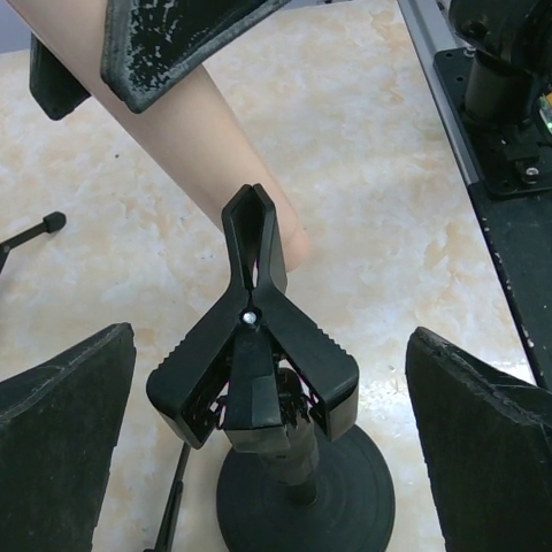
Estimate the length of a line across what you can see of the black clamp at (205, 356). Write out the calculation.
Real size ≈ 4.2 cm
Opposite edges: (147, 387), (298, 308)
Size in pixels = √((298 - 147)² + (387 - 308)²) = 170 px
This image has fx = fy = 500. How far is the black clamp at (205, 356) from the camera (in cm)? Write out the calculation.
Depth = focal length × real size / size in pixels = 500 × 4.2 / 170 = 12.4 cm
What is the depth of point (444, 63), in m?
0.503
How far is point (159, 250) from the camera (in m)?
0.432
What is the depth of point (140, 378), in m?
0.369
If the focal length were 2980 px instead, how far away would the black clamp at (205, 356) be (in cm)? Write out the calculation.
Depth = focal length × real size / size in pixels = 2980 × 4.2 / 170 = 73.6 cm
